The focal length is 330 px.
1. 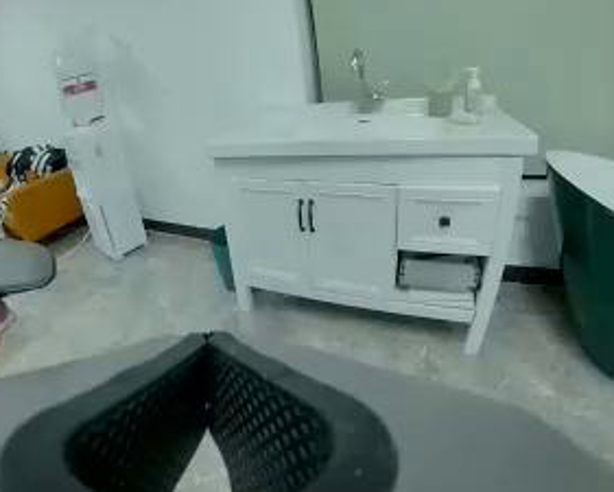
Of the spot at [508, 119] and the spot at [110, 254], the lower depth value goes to the spot at [508, 119].
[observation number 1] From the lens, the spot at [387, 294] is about 1.24 meters away.
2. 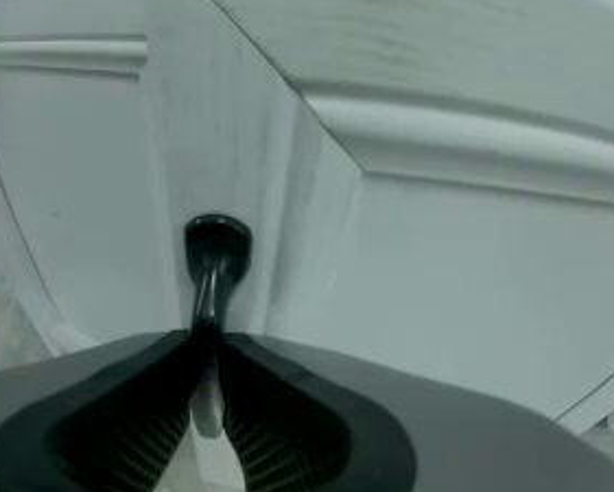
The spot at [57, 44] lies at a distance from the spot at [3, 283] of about 0.86 meters.
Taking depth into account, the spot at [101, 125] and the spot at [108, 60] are 0.04 meters apart.
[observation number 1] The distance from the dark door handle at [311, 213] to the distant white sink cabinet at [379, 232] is 0.23 meters.
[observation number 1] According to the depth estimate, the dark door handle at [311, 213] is 1.15 meters from the camera.
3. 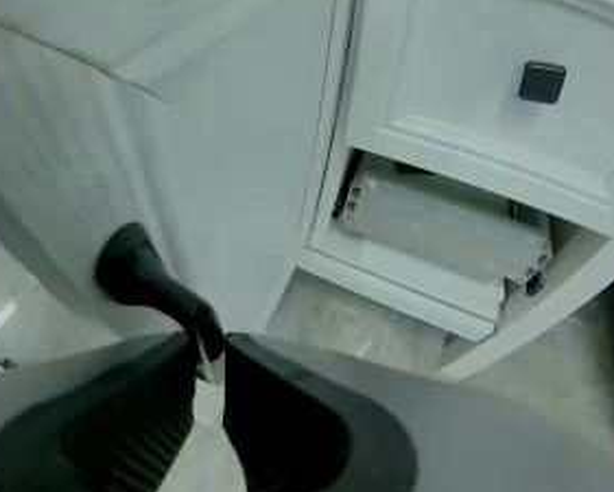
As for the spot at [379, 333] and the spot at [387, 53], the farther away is the spot at [379, 333].
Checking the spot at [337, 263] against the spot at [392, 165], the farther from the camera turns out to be the spot at [337, 263].
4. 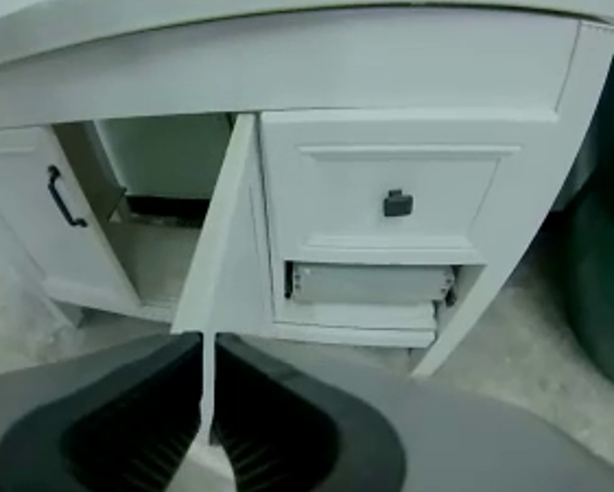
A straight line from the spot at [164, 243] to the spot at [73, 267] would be 0.24 meters long.
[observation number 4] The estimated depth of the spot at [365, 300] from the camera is 0.61 meters.
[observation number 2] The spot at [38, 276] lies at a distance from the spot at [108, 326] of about 0.11 meters.
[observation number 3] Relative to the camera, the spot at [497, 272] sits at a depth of 0.43 meters.
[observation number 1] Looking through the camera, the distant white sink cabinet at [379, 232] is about 1.12 meters away.
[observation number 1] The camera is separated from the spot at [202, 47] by 1.38 meters.
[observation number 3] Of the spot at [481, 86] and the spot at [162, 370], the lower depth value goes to the spot at [162, 370].
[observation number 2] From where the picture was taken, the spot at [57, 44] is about 0.12 meters away.
